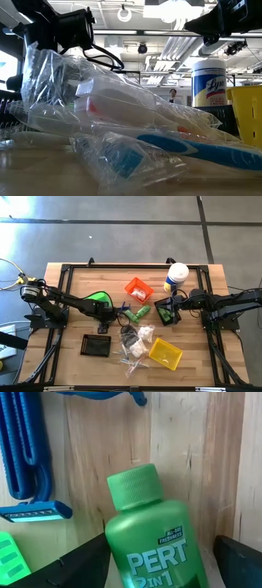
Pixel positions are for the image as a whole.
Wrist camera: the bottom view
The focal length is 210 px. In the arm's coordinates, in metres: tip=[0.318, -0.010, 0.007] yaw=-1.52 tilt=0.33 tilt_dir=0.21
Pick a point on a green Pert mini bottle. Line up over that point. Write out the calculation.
Green Pert mini bottle: at (160, 574)
Going straight down, the gripper lands at: (164, 547)
Offset right in the picture: about -0.003 m
Offset up in the picture: about -0.006 m
Picture right, in the arm's axes = (cos(yaw), sin(yaw)) = (cos(-1.52), sin(-1.52)) = (0.051, -0.999)
Picture up, in the arm's axes = (-sin(yaw), cos(yaw)) = (0.999, 0.051)
Move = offset right * picture right + offset up * picture up = -0.003 * (0.051, -0.999) + (-0.006) * (0.999, 0.051) = (-0.006, 0.003) m
Goal = tip + move = (0.318, -0.010) + (-0.006, 0.003) = (0.312, -0.007) m
Length of the move = sqrt((-0.006)^2 + 0.003^2) = 0.007 m
Lined up to begin with (within 0.02 m)? 0.007 < 0.02, so yes
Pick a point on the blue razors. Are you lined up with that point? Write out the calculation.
Blue razors: at (20, 450)
Going straight down, the gripper lands at: (164, 547)
Offset right in the picture: about -0.071 m
Offset up in the picture: about 0.050 m
Picture right, in the arm's axes = (cos(yaw), sin(yaw)) = (cos(-1.52), sin(-1.52)) = (0.051, -0.999)
Picture up, in the arm's axes = (-sin(yaw), cos(yaw)) = (0.999, 0.051)
Move = offset right * picture right + offset up * picture up = -0.071 * (0.051, -0.999) + 0.050 * (0.999, 0.051) = (0.046, 0.073) m
Goal = tip + move = (0.318, -0.010) + (0.046, 0.073) = (0.364, 0.063) m
Length of the move = sqrt(0.046^2 + 0.073^2) = 0.086 m
Lined up (within 0.02 m)? 0.086 >= 0.02, so no
